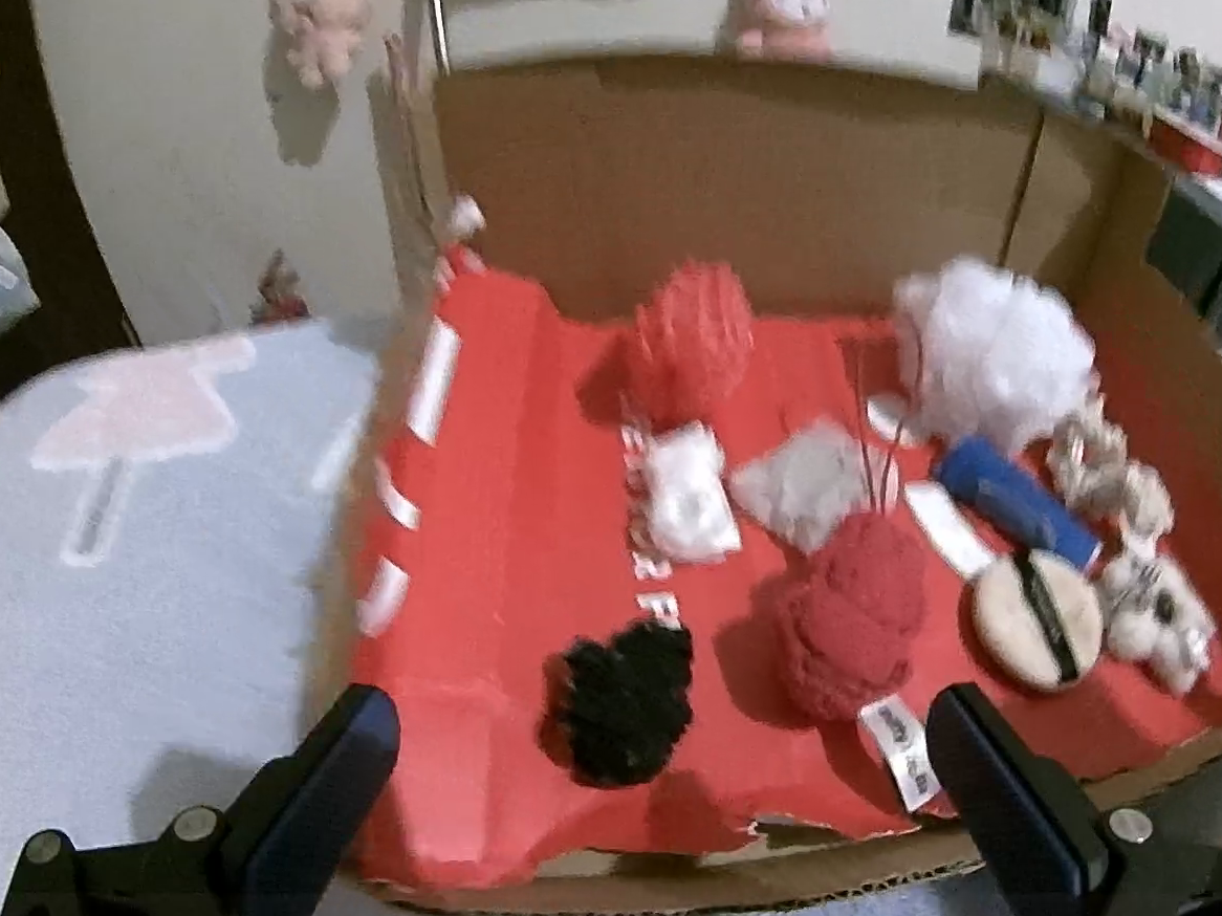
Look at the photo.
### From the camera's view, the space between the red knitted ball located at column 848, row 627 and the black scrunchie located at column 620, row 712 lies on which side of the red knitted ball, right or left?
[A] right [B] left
B

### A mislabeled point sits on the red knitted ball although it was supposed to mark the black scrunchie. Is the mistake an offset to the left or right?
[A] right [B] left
A

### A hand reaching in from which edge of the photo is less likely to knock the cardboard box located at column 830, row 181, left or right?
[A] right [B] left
B

